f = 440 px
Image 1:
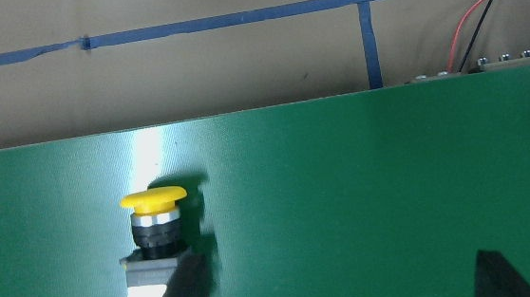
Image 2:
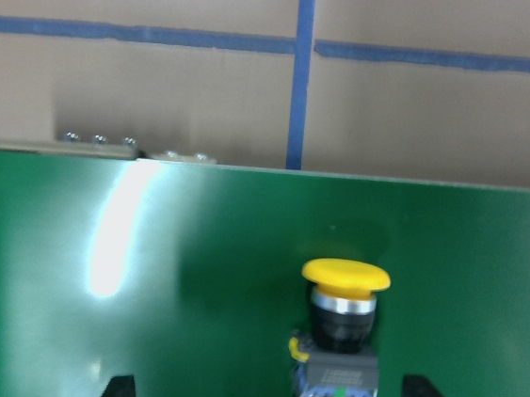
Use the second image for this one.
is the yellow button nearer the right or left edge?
right
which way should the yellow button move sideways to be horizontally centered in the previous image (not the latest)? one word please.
right
